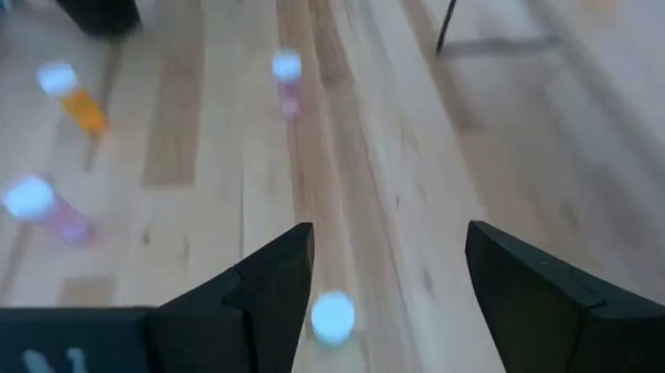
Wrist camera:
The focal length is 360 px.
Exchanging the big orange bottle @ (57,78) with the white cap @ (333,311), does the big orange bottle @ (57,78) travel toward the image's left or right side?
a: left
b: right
b
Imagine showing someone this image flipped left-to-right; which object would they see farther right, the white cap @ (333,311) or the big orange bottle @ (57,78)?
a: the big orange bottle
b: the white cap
a
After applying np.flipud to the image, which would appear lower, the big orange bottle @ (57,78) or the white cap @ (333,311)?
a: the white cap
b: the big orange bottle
b
